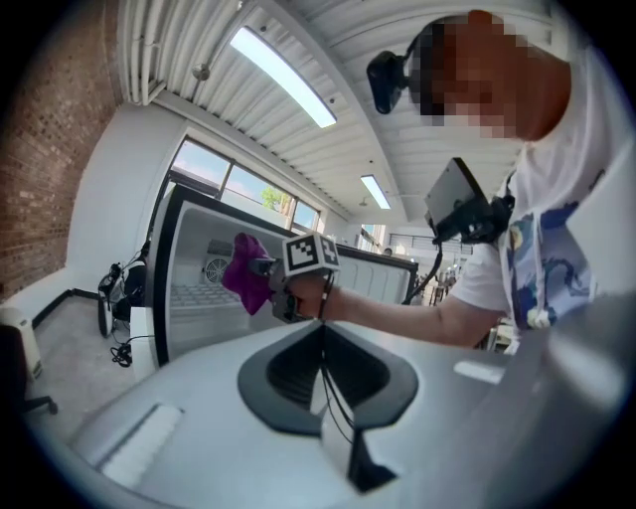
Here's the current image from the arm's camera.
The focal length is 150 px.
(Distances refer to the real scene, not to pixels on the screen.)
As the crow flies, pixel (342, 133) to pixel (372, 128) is 52 cm.
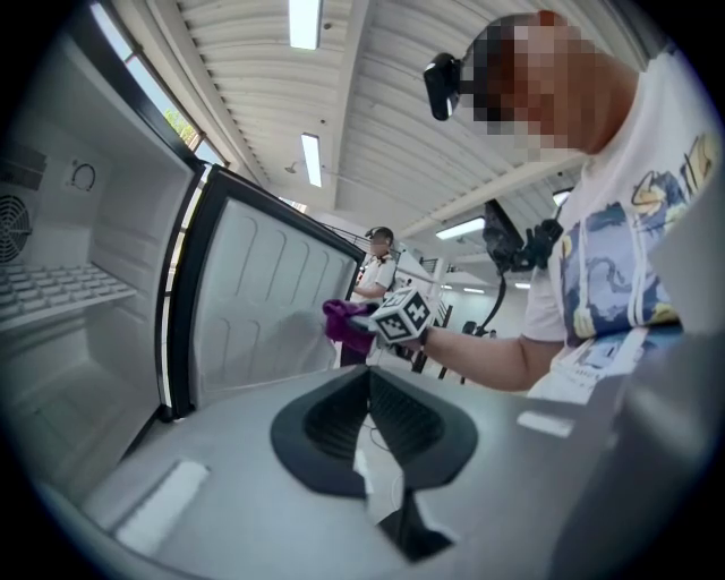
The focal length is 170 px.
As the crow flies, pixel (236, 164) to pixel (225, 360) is 377 cm.
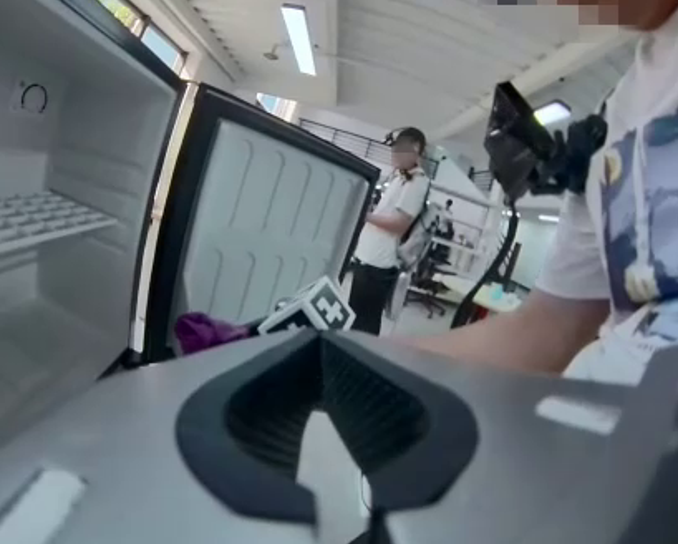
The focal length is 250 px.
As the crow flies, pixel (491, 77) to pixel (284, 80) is 293 cm.
